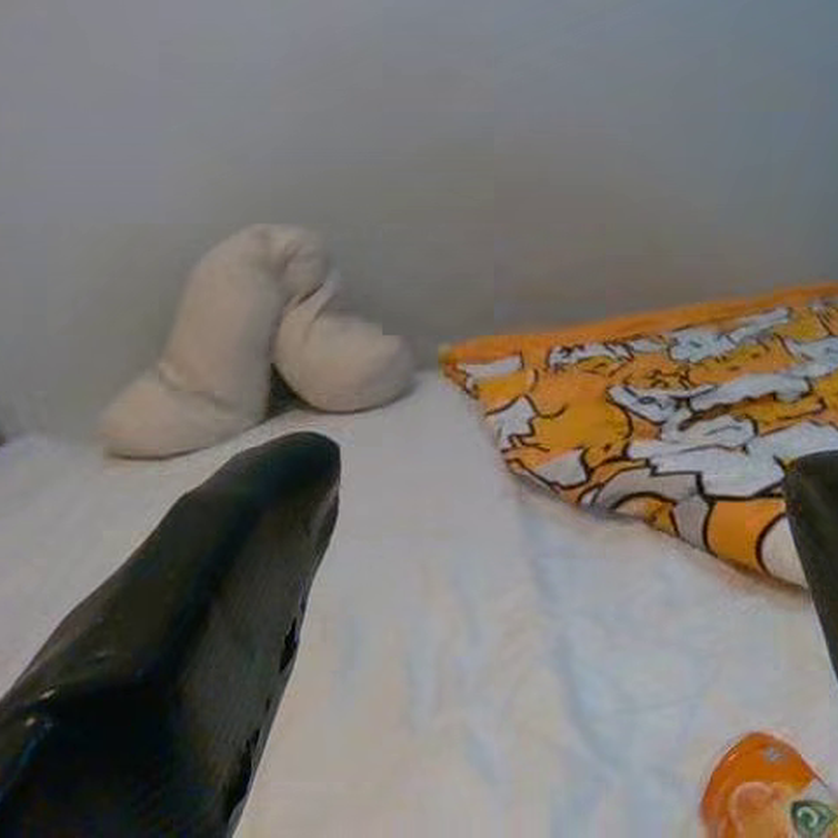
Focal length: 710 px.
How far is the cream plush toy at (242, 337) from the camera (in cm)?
103.7
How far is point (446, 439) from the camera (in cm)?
89.3
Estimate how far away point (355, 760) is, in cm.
42.0
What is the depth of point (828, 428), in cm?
74.5
